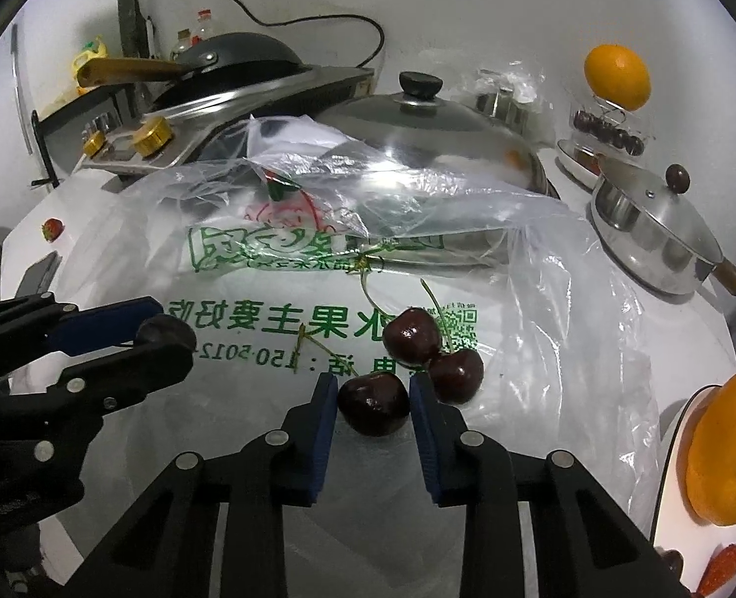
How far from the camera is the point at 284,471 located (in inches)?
2.69

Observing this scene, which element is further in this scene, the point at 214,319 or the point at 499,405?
the point at 214,319

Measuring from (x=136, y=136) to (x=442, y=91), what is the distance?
48.2cm

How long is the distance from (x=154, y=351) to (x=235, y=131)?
0.150 metres

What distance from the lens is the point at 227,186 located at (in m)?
0.183

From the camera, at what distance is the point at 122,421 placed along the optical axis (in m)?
0.121

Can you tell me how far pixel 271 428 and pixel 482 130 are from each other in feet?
0.895

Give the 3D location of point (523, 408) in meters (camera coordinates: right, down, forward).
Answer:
(0.077, 0.054, 0.130)

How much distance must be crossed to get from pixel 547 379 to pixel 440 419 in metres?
0.090

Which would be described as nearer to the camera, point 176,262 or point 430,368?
point 430,368

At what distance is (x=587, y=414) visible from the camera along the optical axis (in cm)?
12.8

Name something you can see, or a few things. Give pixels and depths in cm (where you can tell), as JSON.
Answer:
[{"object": "small lidded steel pot", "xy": [658, 225]}, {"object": "clear printed plastic bag", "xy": [551, 332]}, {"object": "lidded wok", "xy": [426, 130], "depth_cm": 22.6}]

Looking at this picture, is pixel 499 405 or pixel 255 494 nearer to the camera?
pixel 255 494

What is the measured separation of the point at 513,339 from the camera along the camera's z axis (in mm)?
154

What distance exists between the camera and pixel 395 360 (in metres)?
0.149

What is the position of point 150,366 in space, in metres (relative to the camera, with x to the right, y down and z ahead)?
(-0.078, 0.024, 0.087)

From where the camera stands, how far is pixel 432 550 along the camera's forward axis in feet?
0.305

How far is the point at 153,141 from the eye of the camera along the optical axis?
19.1cm
